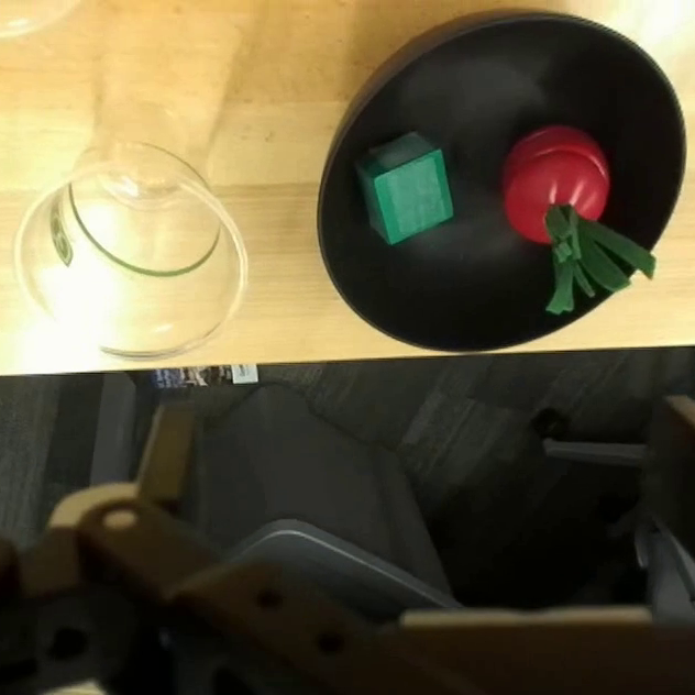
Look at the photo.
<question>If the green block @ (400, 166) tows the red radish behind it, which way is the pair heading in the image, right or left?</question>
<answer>left</answer>
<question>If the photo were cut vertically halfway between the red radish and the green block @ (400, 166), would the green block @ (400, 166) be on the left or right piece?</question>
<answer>left</answer>
